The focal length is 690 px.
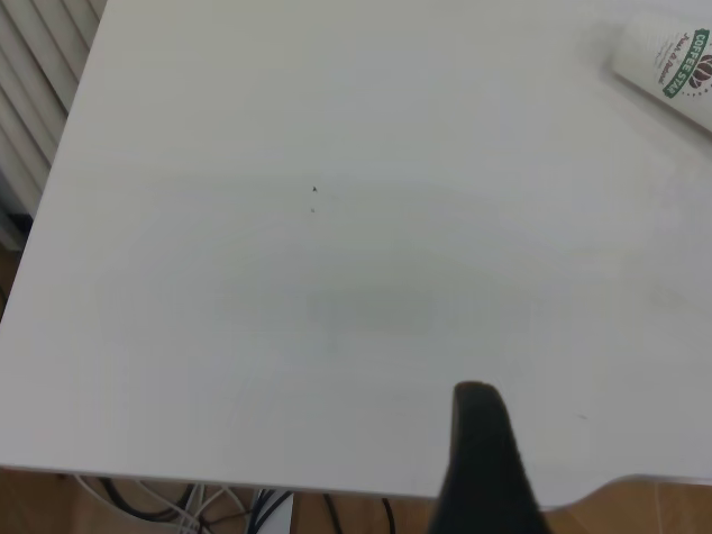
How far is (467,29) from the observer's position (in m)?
0.629

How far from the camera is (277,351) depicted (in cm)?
50.5

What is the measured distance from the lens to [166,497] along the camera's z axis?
1432mm

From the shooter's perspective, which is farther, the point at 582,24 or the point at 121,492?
the point at 121,492

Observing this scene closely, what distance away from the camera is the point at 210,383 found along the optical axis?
49.6cm

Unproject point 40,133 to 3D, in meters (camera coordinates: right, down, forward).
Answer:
(-0.521, -0.221, 1.158)

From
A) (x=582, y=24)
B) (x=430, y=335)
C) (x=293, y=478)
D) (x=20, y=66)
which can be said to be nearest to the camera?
(x=293, y=478)

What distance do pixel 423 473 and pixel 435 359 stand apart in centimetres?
8.1

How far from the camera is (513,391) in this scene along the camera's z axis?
0.486 m

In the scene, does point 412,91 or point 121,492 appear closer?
point 412,91

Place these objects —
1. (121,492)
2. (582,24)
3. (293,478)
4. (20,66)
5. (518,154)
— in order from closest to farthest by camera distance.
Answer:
(293,478)
(518,154)
(582,24)
(20,66)
(121,492)

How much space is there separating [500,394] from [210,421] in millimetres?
205

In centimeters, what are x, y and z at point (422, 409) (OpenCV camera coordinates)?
(4.7, 10.1, 48.3)

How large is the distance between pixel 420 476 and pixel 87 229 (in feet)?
1.054

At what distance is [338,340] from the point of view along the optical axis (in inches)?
19.95

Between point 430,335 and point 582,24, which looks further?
point 582,24

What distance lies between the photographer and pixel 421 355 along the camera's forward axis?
500 mm

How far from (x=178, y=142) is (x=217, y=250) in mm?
111

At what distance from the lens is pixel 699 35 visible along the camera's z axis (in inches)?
20.05

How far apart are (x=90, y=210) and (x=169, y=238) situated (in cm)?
7.1

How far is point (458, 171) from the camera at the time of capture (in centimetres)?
56.5

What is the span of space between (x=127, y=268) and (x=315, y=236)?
14.7cm

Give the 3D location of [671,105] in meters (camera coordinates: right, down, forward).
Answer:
(0.257, -0.132, 0.566)
